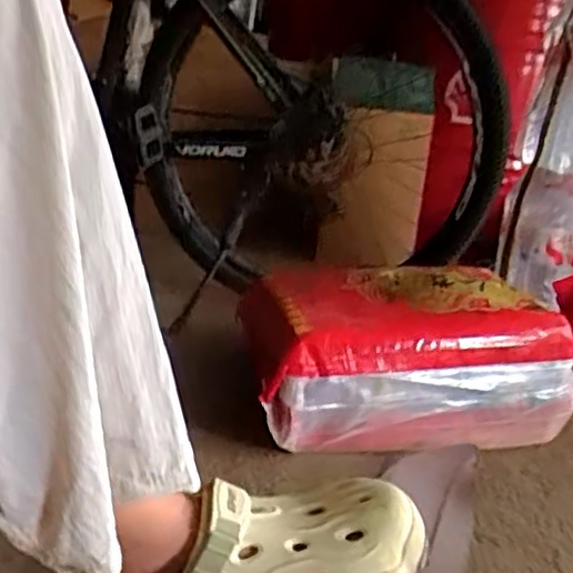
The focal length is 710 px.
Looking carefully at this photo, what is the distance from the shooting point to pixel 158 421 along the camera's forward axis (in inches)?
15.17

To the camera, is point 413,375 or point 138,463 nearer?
point 138,463

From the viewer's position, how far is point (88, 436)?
361 millimetres

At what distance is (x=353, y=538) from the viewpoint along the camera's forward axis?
475 mm

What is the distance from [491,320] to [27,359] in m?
0.62

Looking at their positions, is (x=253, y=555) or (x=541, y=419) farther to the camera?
(x=541, y=419)

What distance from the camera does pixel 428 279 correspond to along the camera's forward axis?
0.99 meters

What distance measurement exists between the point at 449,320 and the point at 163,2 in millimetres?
729

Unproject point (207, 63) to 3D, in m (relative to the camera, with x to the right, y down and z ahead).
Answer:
(-0.131, -0.365, 1.209)

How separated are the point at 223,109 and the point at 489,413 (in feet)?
2.17

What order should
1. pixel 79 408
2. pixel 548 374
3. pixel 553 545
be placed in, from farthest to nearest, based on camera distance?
1. pixel 548 374
2. pixel 553 545
3. pixel 79 408

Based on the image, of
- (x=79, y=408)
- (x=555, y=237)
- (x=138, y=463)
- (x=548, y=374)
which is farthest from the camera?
(x=555, y=237)

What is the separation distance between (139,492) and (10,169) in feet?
0.62

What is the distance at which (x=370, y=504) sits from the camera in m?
0.49

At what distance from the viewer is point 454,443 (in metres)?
0.88

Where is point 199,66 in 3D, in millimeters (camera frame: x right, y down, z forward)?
(-145, -363, 1216)

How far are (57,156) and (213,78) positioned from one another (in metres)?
0.94

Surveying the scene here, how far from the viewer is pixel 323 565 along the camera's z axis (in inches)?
18.80

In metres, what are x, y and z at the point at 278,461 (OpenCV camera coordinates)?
(-0.010, 0.208, 0.824)

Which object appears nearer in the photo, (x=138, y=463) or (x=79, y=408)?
(x=79, y=408)

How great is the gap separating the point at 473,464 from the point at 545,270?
52.8cm

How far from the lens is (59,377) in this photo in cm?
35.2

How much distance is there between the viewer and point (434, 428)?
891 mm
